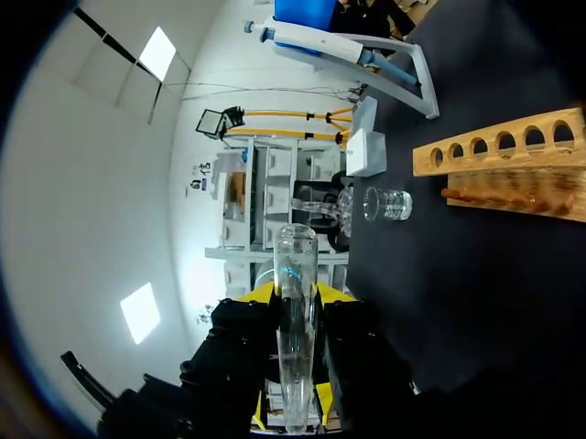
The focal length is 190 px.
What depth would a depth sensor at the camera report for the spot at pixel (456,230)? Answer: Approx. 0.7 feet.
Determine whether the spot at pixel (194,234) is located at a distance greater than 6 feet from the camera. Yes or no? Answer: Yes.
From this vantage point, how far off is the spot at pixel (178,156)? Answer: Approx. 7.2 feet.
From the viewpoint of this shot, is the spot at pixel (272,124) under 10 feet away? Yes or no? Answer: Yes.
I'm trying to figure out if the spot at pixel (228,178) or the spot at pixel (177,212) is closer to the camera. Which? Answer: The spot at pixel (228,178).
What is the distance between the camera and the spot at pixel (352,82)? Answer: Approx. 7.1 feet.
